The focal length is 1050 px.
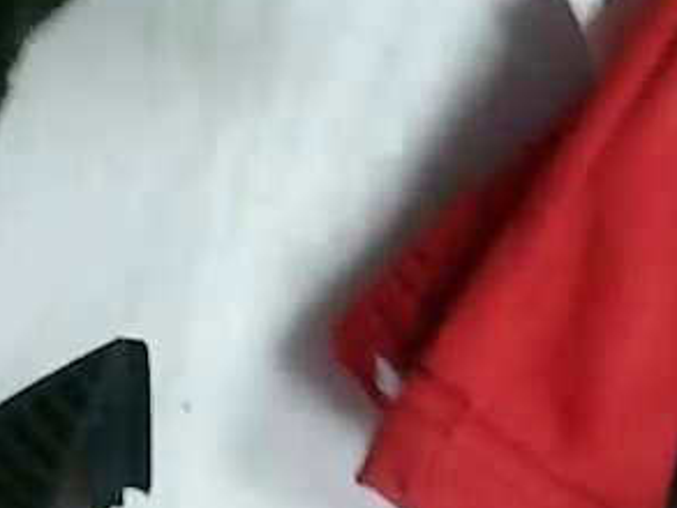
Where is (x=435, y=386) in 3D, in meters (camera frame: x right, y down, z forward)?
(0.015, 0.021, 0.168)

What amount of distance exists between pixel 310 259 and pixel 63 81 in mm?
52

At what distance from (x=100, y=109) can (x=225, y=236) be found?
30 millimetres

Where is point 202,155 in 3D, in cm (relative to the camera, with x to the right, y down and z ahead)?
(-2.2, -1.6, 17.2)

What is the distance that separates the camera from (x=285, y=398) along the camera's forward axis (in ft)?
0.614

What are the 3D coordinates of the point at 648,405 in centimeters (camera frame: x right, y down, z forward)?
(4.9, 2.4, 18.2)

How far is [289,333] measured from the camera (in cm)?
18.4

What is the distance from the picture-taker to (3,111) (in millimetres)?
159

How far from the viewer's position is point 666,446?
0.185 m

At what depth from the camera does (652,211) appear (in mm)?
171

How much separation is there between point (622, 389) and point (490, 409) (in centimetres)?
2.3

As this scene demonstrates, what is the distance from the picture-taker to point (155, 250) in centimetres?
17.3

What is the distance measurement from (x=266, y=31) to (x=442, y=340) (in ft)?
0.187

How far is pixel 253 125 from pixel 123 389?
6.3cm

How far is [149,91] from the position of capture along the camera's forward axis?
6.54 inches

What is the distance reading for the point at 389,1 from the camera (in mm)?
176

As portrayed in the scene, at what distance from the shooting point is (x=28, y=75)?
15.9 centimetres

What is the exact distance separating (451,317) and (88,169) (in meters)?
0.062
